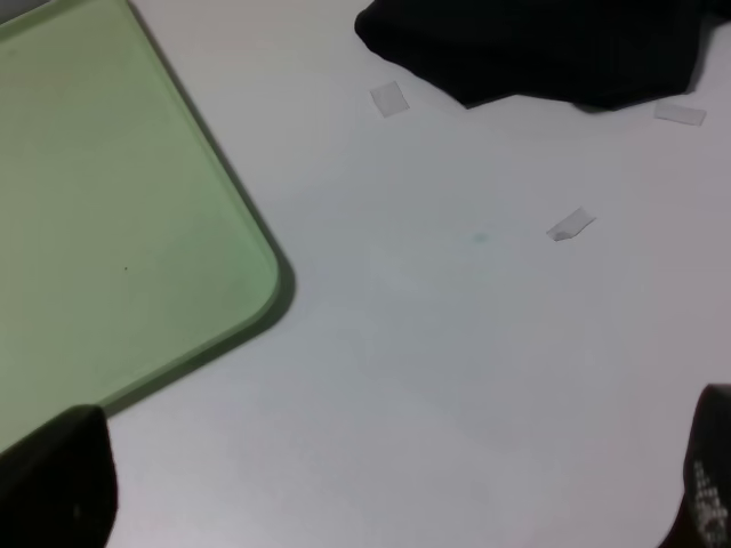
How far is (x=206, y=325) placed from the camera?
401 millimetres

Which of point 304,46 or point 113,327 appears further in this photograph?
point 304,46

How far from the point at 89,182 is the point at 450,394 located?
0.282 meters

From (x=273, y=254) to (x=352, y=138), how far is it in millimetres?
102

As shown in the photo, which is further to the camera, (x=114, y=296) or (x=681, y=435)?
(x=114, y=296)

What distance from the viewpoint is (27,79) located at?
1.754ft

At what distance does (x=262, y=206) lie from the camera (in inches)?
17.44

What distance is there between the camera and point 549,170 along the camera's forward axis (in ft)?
1.390

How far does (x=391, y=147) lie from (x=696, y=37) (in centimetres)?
20.0

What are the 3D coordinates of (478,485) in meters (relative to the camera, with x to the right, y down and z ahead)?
(0.055, 0.104, 0.337)

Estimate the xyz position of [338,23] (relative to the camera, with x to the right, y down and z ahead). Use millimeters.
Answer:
(-19, -183, 518)

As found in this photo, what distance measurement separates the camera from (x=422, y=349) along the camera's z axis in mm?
377

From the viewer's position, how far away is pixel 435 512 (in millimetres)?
334

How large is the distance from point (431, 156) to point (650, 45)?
0.151m

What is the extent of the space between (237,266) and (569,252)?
194 mm

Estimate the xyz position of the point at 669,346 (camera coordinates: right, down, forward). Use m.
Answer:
(0.156, 0.039, 0.357)

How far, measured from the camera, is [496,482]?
0.337 m

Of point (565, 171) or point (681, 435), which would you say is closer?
point (681, 435)

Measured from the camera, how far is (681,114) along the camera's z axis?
0.430m

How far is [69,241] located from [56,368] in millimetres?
88

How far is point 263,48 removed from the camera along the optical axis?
0.517 metres
